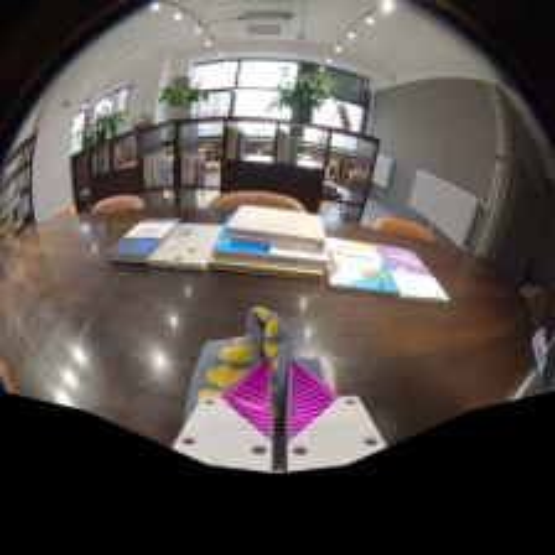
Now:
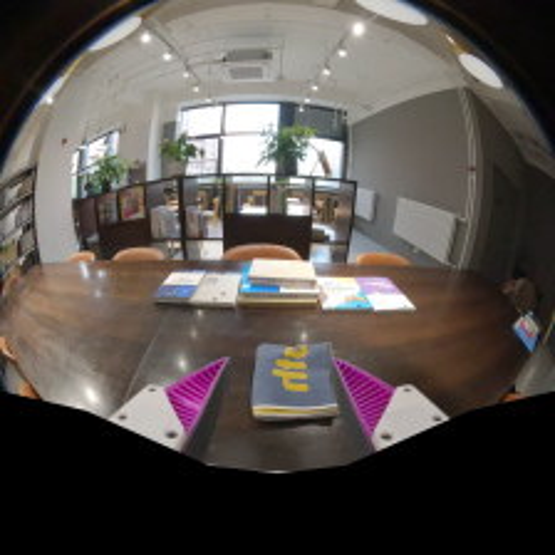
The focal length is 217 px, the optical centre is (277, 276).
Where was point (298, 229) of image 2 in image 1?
[308, 182]
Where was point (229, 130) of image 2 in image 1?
[243, 84]
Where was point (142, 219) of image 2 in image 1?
[134, 167]
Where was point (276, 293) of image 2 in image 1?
[264, 255]
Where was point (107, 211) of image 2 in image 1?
[100, 162]
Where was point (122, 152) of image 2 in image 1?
[129, 107]
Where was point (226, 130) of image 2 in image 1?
[240, 84]
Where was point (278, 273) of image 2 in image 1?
[271, 227]
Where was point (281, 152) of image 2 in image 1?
[295, 98]
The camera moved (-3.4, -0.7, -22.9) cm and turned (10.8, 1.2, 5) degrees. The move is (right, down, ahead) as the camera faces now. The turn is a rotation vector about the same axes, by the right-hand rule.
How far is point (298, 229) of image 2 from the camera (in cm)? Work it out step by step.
Same point in image 1: (308, 182)
Lens distortion: too large to triangulate
Estimated depth ≈ 174.9 cm
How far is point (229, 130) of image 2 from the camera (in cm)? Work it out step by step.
Same point in image 1: (243, 84)
Lens distortion: too large to triangulate
Estimated depth ≈ 480.5 cm
